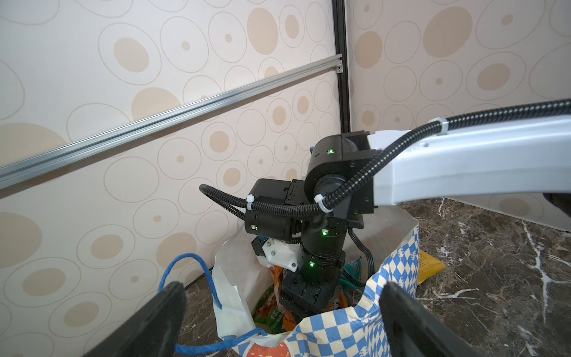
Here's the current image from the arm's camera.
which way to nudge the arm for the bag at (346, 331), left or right right
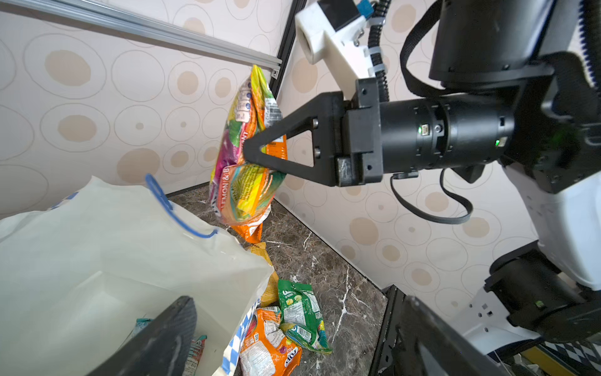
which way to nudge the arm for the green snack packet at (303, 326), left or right right
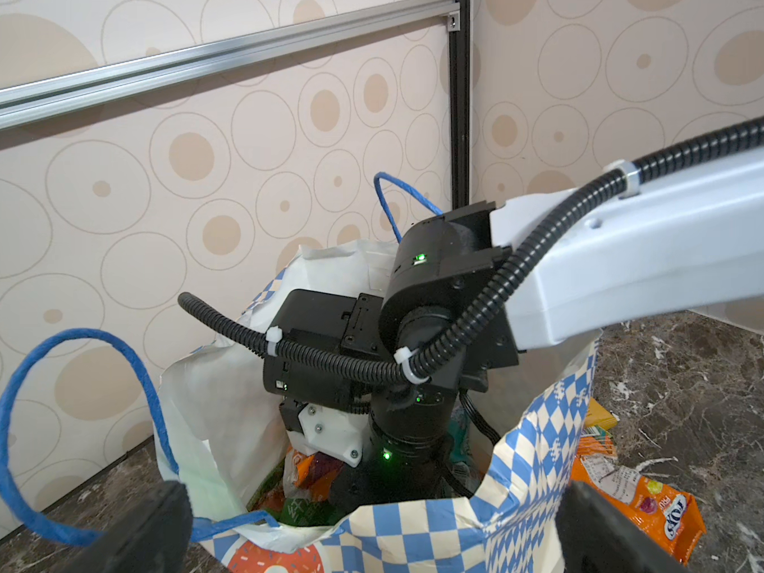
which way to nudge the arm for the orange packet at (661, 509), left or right right
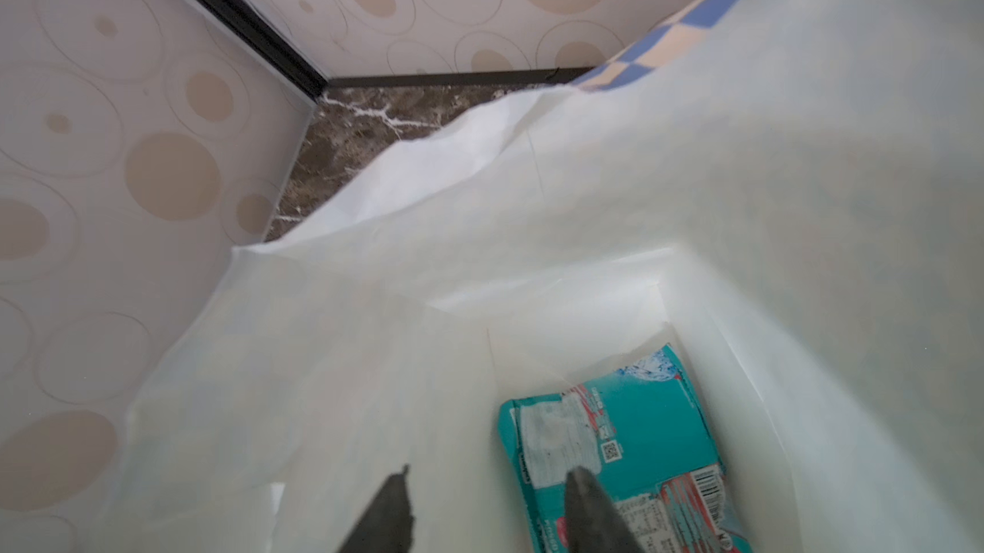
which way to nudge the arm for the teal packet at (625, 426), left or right right
